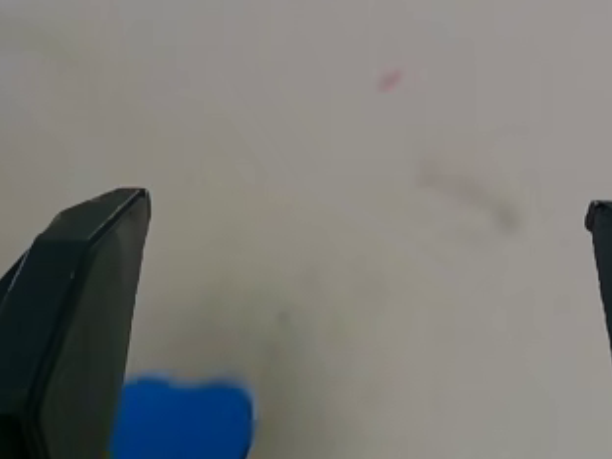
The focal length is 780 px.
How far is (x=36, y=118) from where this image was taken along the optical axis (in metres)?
0.227

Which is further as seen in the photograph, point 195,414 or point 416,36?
point 416,36

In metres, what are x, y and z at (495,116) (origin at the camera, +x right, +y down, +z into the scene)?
(0.059, -0.036, 0.240)

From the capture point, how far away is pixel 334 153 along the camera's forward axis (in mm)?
227

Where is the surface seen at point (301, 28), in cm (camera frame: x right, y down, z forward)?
(-0.2, -6.8, 25.6)

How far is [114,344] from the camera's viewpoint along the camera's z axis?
4.26 inches

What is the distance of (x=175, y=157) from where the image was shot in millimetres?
222

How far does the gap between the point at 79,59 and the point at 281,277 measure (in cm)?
10.1

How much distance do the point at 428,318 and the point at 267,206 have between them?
0.175 ft

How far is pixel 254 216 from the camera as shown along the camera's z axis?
0.213 meters

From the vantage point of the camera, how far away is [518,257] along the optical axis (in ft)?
0.693

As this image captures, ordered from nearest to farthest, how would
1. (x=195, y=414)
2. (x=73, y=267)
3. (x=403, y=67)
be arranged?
(x=73, y=267) < (x=195, y=414) < (x=403, y=67)

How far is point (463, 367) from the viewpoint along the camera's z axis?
7.55 inches

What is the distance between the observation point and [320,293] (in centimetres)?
20.1

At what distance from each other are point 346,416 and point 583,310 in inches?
2.79

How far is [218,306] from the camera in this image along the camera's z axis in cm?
19.6

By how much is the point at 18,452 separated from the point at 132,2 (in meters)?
0.206

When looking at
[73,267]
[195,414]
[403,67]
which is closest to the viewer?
[73,267]

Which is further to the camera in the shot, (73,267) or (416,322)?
(416,322)

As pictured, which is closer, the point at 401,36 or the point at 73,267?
the point at 73,267

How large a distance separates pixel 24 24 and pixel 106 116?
0.052 m

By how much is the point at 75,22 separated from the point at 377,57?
3.96 inches

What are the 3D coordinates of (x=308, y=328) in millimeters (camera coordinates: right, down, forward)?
(1, 24, 195)
